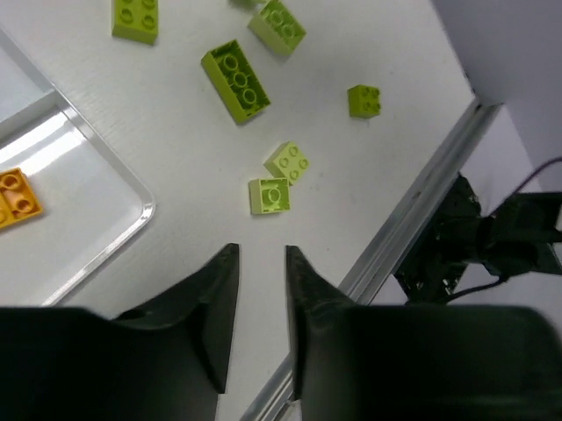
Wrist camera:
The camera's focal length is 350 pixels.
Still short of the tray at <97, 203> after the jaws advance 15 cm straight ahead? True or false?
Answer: False.
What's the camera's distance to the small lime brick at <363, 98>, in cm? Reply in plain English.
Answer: 38.6 cm from the camera.
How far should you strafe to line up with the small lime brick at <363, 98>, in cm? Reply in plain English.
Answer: I'd say 10.4 cm right.
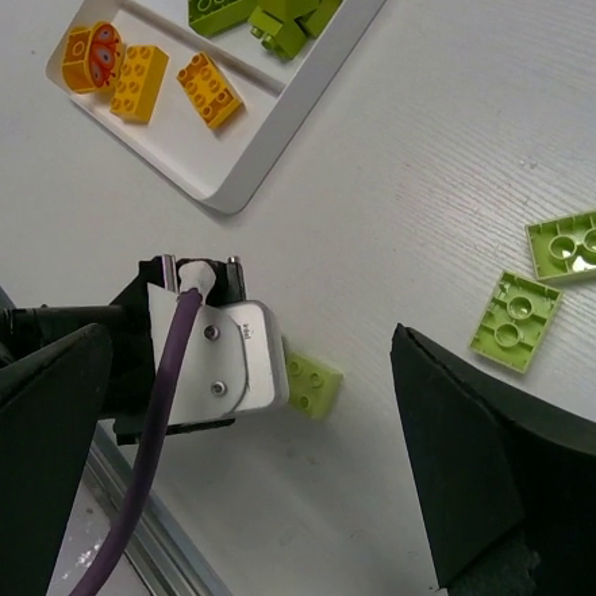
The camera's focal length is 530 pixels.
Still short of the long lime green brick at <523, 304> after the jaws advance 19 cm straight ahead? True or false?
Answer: False.
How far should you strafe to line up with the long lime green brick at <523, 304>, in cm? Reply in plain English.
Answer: I'd say 14.2 cm right.
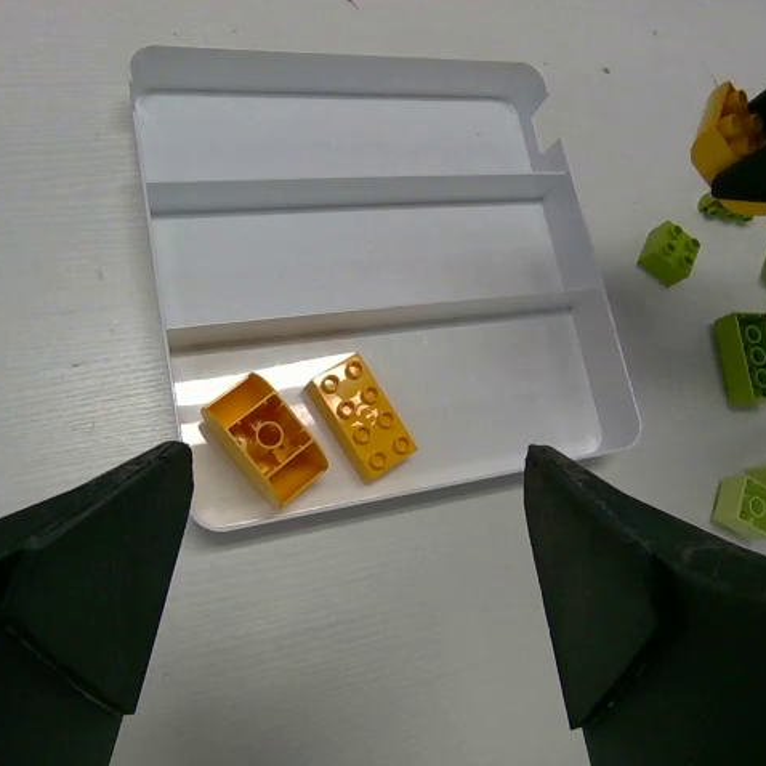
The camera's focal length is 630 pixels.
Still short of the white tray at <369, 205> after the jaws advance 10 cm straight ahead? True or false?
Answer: True.
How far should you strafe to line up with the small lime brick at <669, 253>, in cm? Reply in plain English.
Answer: I'd say 20.7 cm right.
